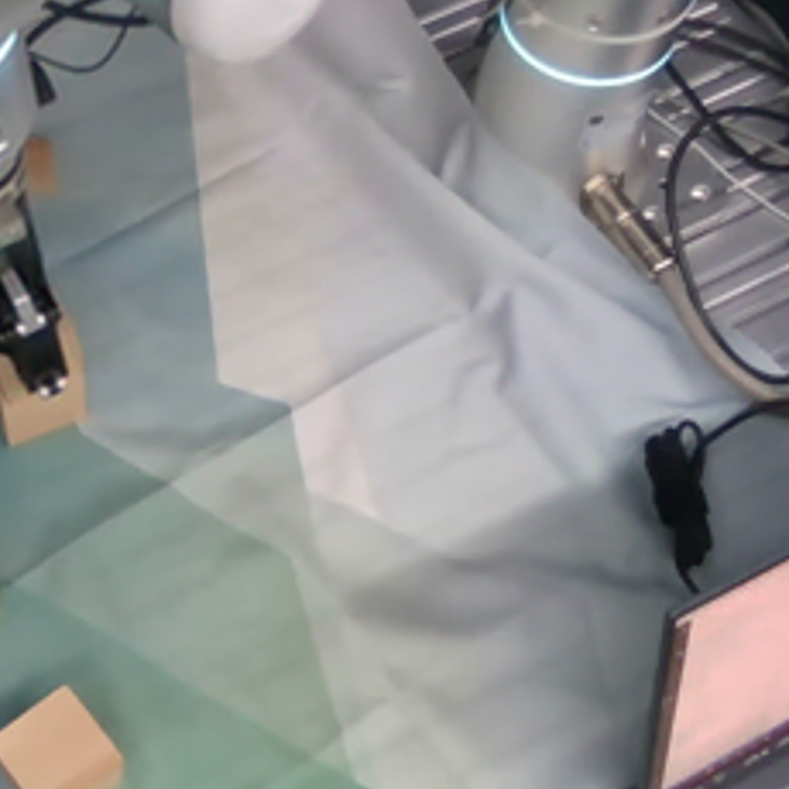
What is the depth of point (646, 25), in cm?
103.7
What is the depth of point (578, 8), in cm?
102.7
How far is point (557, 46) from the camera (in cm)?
106.1
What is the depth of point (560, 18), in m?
1.041
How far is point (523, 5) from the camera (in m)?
1.060
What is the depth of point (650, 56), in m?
1.074
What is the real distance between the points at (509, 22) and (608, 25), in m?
0.078
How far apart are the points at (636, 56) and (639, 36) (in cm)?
2.1
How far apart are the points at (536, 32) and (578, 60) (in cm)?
3.3
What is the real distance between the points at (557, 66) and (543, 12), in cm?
4.4
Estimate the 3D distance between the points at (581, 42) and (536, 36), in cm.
3.2
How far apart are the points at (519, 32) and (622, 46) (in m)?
0.070
